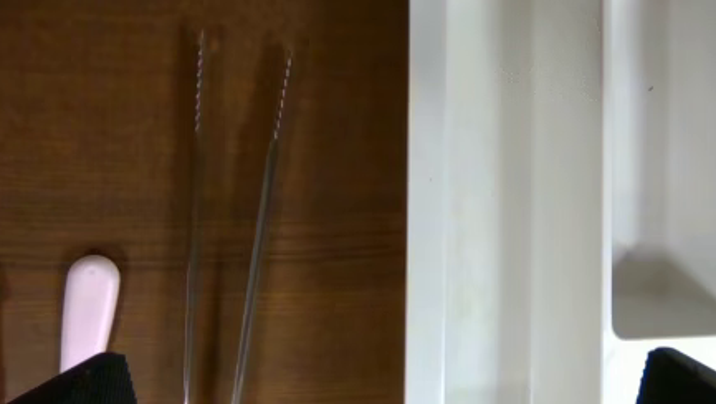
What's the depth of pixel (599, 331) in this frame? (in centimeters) 23.7 centimeters
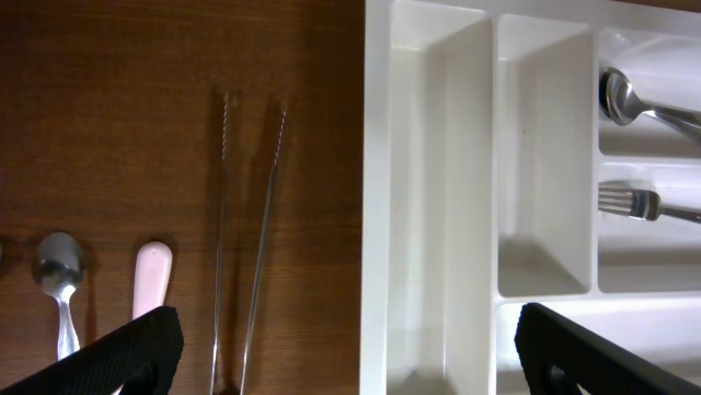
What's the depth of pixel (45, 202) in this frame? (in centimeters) 23.3 centimeters
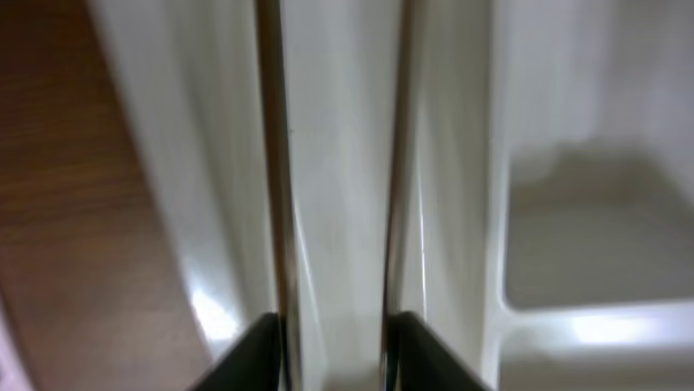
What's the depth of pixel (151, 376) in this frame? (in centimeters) 19.9 centimeters
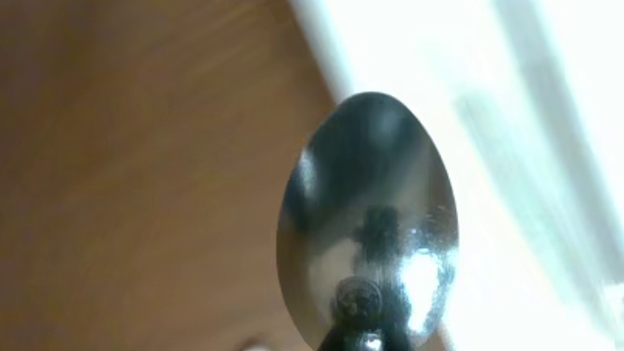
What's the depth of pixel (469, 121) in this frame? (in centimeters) 25.1 centimeters
